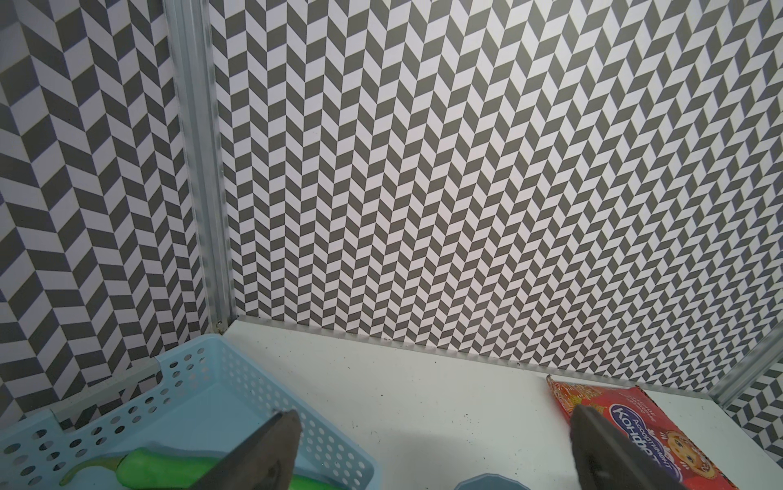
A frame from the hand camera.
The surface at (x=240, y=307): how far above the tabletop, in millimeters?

Measured up from the tabletop, the surface at (x=240, y=307) is at 0 mm.

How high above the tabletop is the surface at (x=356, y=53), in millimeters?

The surface at (x=356, y=53) is 444 mm above the tabletop.

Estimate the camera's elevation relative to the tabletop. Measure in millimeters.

The camera is 429 mm above the tabletop.

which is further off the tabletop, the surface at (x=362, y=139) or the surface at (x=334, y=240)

Of the surface at (x=362, y=139) and the surface at (x=334, y=240), the surface at (x=362, y=139) is higher.

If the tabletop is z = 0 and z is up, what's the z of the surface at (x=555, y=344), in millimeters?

Relative to the tabletop, the height of the surface at (x=555, y=344) is 60 mm.

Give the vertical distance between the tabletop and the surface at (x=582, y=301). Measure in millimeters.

The surface at (x=582, y=301) is 170 mm above the tabletop.

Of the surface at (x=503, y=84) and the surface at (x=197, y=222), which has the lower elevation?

Of the surface at (x=503, y=84) and the surface at (x=197, y=222), the surface at (x=197, y=222) is lower.

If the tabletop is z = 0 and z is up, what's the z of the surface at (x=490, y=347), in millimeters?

Measured up from the tabletop, the surface at (x=490, y=347) is at 20 mm.

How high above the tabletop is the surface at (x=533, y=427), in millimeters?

Relative to the tabletop, the height of the surface at (x=533, y=427) is 0 mm.

